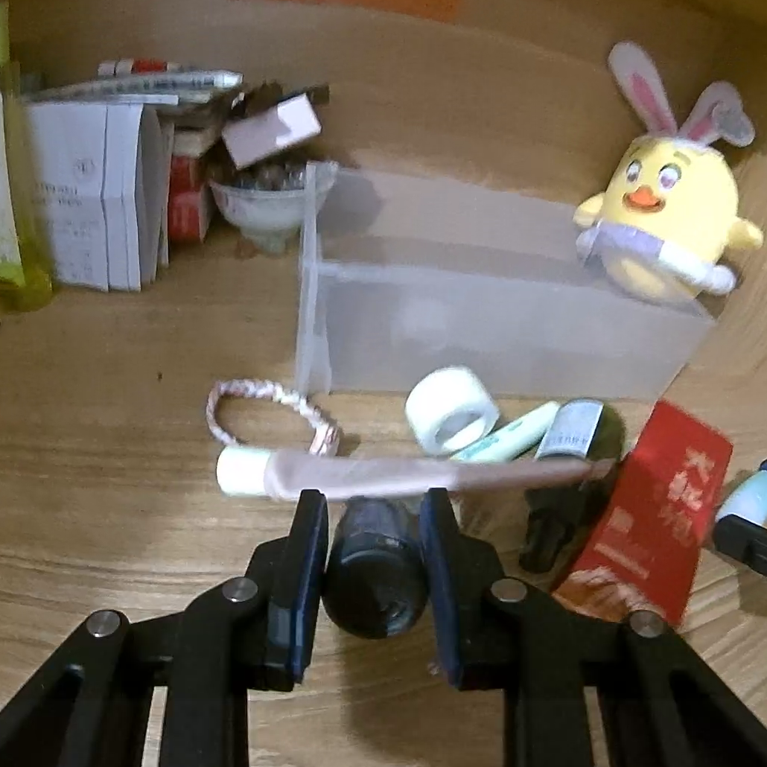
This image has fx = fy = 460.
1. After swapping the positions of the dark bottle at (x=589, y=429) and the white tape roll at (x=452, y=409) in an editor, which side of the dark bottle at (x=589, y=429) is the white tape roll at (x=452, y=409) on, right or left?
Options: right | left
right
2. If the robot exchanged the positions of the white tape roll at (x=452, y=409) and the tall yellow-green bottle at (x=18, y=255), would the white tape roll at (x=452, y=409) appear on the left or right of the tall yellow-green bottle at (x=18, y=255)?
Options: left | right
left
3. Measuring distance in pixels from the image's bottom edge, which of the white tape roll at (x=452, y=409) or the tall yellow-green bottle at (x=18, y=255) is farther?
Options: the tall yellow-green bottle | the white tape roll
the tall yellow-green bottle
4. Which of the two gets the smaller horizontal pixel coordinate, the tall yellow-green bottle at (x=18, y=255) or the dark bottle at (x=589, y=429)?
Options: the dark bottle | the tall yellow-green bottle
the tall yellow-green bottle
